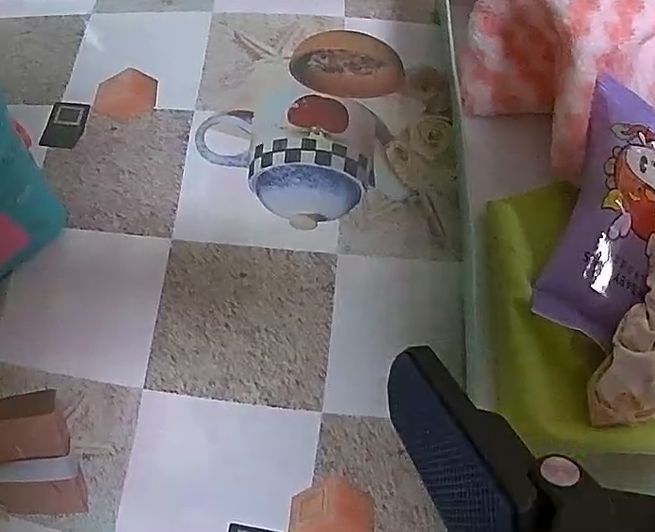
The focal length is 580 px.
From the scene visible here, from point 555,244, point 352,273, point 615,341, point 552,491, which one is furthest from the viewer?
point 352,273

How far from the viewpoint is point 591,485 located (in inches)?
3.10

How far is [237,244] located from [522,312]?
114 mm

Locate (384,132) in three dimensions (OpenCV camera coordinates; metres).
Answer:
(0.026, -0.057, 0.249)

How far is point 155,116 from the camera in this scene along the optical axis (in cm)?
24.7

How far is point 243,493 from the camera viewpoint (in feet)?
0.649

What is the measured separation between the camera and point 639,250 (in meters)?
0.196

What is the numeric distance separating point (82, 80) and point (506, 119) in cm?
20.3

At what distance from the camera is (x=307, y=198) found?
0.238m

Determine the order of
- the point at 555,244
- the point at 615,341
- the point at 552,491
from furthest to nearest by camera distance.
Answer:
the point at 555,244
the point at 615,341
the point at 552,491

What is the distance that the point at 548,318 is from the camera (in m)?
0.193

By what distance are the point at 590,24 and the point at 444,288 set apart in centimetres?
11.7

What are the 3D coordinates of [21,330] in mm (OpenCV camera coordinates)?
(-122, 29, 211)

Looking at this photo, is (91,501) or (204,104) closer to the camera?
(91,501)

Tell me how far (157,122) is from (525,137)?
0.550 ft

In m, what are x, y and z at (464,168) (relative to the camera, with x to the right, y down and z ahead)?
(0.053, -0.035, 0.213)

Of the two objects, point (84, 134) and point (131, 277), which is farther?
point (84, 134)

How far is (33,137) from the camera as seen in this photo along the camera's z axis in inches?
9.50

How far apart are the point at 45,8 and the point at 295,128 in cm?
16.3

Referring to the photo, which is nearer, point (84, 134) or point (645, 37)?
point (645, 37)

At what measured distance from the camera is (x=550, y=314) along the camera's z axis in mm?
193

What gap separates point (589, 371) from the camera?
0.645 ft

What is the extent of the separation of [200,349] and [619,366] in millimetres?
155
